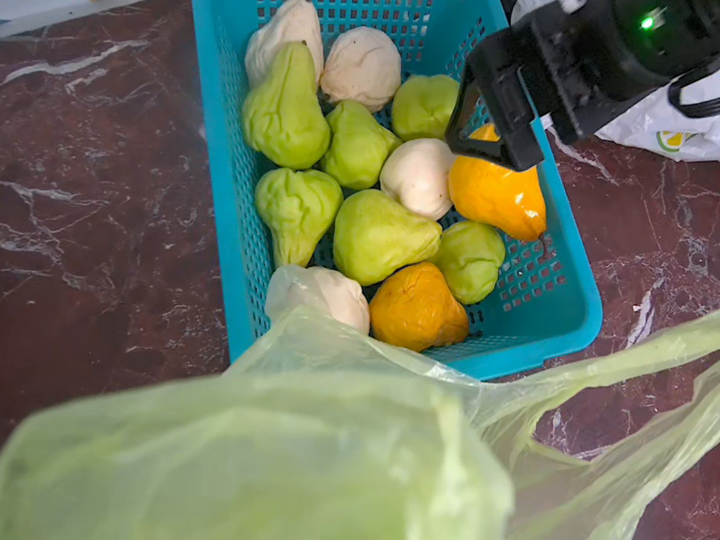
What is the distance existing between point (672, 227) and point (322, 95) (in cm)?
41.5

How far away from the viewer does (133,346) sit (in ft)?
1.259

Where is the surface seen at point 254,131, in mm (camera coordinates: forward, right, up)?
(383, -82, 104)

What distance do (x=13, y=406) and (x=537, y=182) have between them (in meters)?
0.410

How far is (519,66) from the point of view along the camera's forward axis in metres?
0.247

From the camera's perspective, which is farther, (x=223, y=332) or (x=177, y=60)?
(x=177, y=60)

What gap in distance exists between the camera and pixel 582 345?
1.012 ft

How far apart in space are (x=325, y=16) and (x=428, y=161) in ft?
0.547

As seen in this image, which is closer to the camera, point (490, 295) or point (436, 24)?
point (490, 295)

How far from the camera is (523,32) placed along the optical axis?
238 mm

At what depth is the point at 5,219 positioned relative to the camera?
0.401m

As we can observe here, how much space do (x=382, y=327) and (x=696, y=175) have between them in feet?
1.503

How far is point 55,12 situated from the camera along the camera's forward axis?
0.487 m

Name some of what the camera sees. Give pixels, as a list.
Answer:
- green bag (247, 485)

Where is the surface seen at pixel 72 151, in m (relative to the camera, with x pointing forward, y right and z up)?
(0.427, -0.242, 0.095)

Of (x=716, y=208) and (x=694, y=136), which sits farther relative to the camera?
(x=716, y=208)

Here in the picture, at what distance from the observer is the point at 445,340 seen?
378 millimetres

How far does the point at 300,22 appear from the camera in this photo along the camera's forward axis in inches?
15.83
